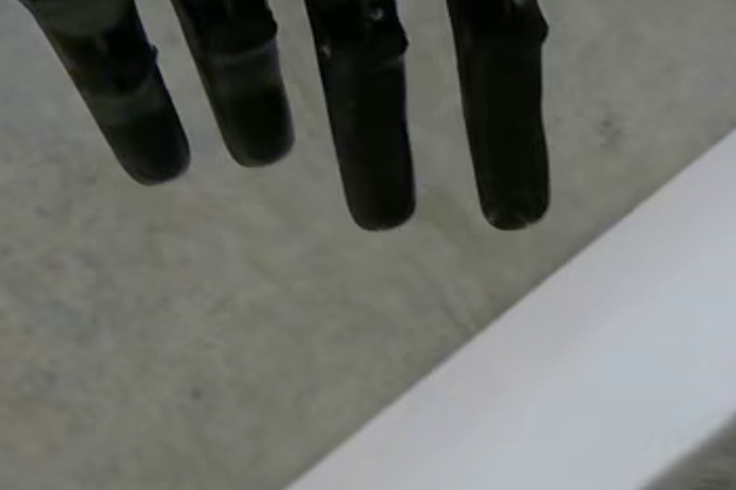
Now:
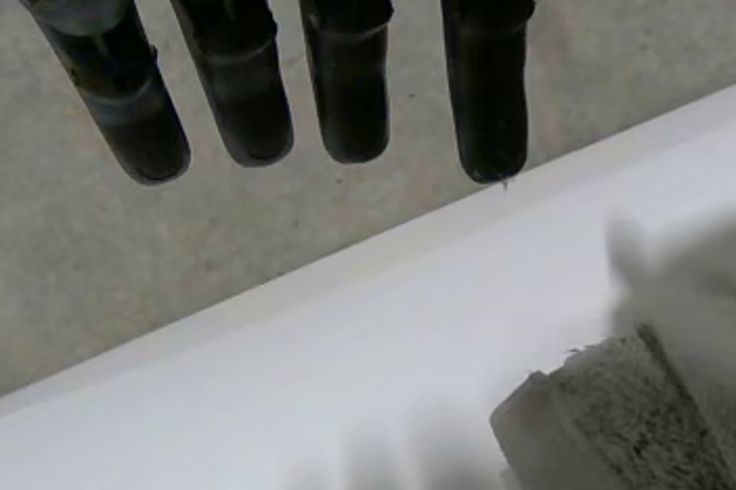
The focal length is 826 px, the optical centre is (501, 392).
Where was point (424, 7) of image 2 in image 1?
[336, 222]
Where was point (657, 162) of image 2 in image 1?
[609, 314]
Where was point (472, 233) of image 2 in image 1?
[463, 424]
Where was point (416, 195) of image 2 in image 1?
[369, 395]
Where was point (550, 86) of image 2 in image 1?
[465, 263]
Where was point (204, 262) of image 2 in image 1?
out of view
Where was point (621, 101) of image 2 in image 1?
[530, 259]
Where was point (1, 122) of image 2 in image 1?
out of view
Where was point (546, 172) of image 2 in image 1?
[489, 342]
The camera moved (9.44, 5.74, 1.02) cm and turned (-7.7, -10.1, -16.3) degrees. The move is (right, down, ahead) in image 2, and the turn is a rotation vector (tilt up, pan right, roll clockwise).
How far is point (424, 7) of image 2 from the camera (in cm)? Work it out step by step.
In image 1: (336, 222)
Lens distortion: small
With the camera's turn undone = (336, 222) rotated by (7.7, 10.1, 16.3) degrees = (550, 86)
Shift in x = 550 - 424 = 126 px
Pixels from centre = 550 - 501 = 49 px
Depth = (focal length * move right - pixels from centre * move ahead) / shift = (826 * 9.44 - 49 * 1.02) / 126 = (7797.44 - 49.98) / 126 = 7747.46 / 126 = 61.5 cm
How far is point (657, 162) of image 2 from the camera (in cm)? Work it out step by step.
In image 1: (609, 314)
Lens distortion: small
With the camera's turn undone = (609, 314) rotated by (7.7, 10.1, 16.3) degrees = (800, 253)
Shift in x = 800 - 657 = 143 px
Pixels from centre = 800 - 501 = 299 px
Depth = (focal length * move right - pixels from centre * move ahead) / shift = (826 * 9.44 - 299 * 1.02) / 143 = (7797.44 - 304.98) / 143 = 7492.46 / 143 = 52.4 cm
